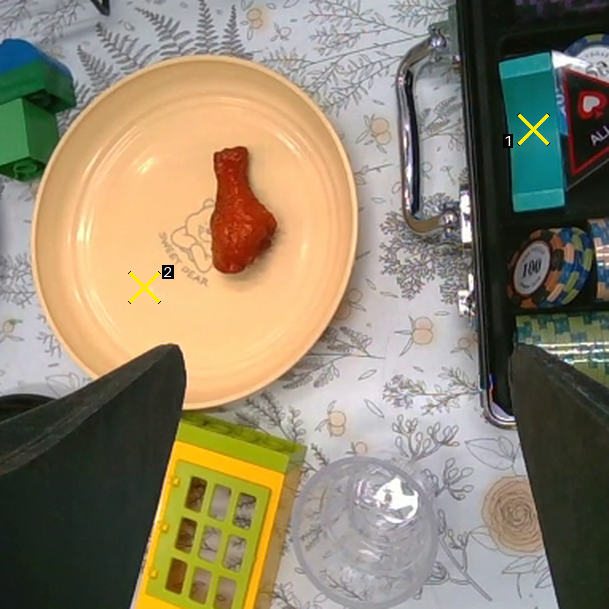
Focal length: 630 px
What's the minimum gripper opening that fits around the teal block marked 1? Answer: 1.1 inches
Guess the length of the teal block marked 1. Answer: 3.0 inches
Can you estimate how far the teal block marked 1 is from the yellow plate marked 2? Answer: 9.3 inches
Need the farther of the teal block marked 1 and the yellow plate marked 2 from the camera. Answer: The yellow plate
